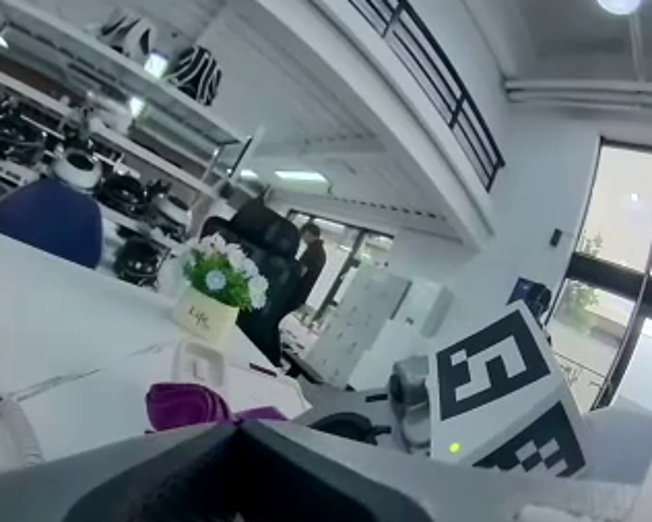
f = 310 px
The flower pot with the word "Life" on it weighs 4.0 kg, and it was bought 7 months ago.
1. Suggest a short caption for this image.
Potted flowers in a busy workspace
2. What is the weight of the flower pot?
4.0 kg
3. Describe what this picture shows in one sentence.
A tilted view of a bright indoor workspace shows a white table with a potted flower arrangement, a purple cloth and a box with black-and-white square patterns, with shelves of equipment, a black chair and a person in the background.
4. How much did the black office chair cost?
Can't tell from the photo.
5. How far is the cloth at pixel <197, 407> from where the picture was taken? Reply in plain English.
It's 0.18 m away.
